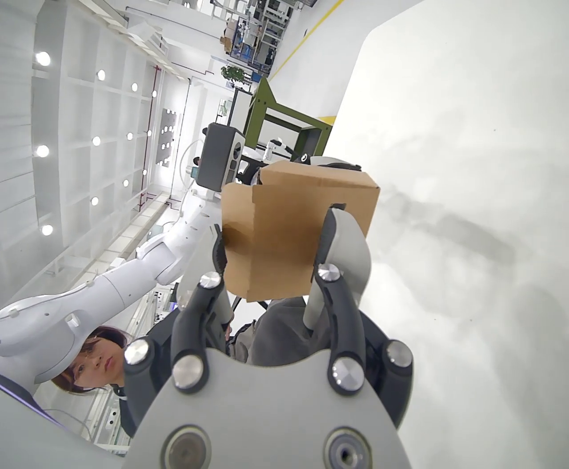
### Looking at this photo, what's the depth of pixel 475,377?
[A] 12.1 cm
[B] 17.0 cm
B

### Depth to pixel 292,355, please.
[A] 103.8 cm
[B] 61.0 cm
B

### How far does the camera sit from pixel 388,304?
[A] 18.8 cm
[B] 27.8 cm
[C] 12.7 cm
B

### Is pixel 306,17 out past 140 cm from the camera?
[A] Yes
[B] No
A

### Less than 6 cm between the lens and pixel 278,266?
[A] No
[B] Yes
A

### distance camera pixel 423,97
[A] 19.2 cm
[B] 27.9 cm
B

